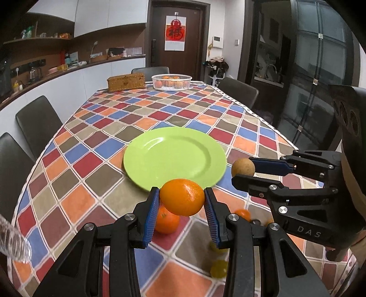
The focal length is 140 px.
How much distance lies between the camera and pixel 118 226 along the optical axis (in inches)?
2.60

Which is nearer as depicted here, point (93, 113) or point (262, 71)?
point (93, 113)

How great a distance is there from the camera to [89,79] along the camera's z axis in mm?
1412

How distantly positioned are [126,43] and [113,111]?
1.787m

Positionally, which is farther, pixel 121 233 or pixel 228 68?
pixel 228 68

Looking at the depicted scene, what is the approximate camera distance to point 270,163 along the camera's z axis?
134 millimetres

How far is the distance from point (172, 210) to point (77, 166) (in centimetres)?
29.9

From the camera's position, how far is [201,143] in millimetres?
348

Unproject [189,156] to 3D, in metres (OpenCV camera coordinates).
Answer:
(0.018, 0.003, 0.318)

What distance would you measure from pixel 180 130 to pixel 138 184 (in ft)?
0.663

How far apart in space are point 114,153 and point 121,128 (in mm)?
122

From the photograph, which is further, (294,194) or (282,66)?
(282,66)

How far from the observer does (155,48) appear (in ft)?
5.827

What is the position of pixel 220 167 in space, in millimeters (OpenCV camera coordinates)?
(80, 24, 277)

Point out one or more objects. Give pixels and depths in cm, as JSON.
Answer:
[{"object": "green plate", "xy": [175, 160], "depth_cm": 30.7}, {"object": "white basket", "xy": [172, 82], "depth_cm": 77.3}, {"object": "mandarin", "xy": [166, 220], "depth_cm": 17.5}, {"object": "brown round fruit", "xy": [243, 168], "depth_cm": 14.1}, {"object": "table", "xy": [96, 142], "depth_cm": 35.5}, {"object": "wicker box", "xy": [126, 82], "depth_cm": 78.2}]

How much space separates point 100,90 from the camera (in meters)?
0.859

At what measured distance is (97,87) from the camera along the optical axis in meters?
1.528

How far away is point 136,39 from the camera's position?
1.449 meters
